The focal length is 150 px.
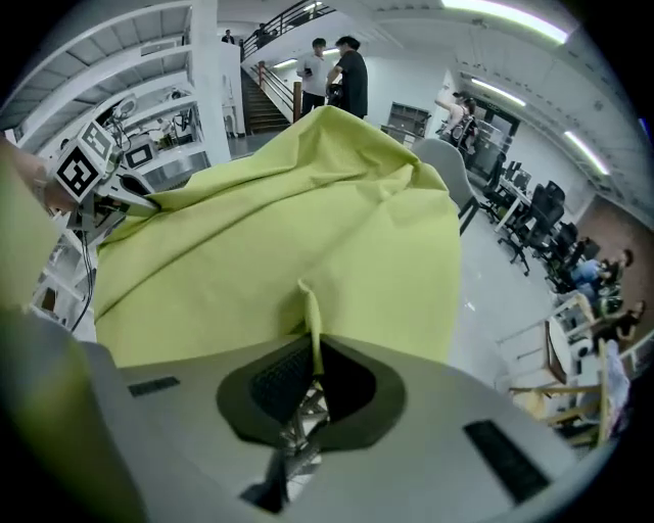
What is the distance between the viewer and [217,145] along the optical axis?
1.222 meters

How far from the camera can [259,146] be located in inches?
75.84

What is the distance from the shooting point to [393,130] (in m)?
2.507

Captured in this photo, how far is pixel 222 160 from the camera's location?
137.6 centimetres

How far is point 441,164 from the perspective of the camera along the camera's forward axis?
63.9 cm

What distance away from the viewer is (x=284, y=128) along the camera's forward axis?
121.16 inches

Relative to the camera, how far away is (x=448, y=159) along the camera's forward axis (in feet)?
1.986

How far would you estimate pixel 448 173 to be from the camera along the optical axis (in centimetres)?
63.5
